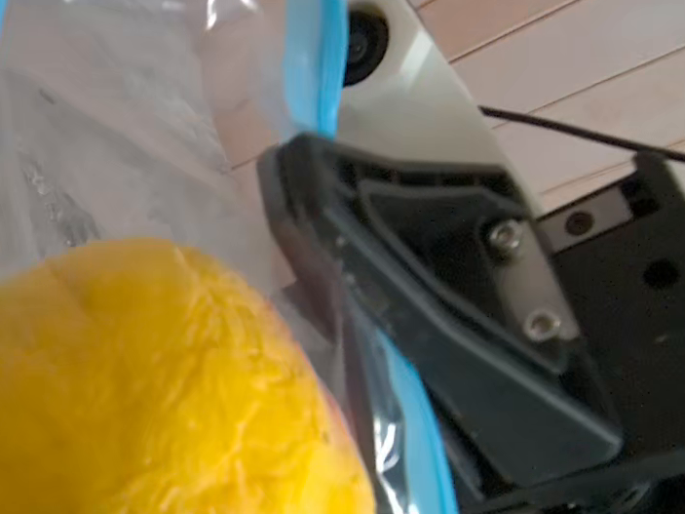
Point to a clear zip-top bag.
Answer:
(120,59)

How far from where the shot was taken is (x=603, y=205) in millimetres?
162

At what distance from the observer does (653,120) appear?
625 millimetres

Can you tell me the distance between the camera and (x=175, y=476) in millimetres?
71

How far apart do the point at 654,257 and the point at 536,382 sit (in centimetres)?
4.6

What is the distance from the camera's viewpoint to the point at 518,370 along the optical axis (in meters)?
0.119

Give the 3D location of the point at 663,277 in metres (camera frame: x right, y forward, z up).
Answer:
(0.061, 0.153, -0.005)

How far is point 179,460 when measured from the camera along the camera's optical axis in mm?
71

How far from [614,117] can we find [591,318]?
20.53 inches

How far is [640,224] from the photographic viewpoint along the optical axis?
0.513 feet

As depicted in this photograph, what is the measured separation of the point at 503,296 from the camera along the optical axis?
14.0 cm

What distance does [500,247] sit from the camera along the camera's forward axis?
0.145m

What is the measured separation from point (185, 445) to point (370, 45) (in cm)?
13.5

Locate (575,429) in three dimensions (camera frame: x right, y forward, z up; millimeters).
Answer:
(38, 124, -28)
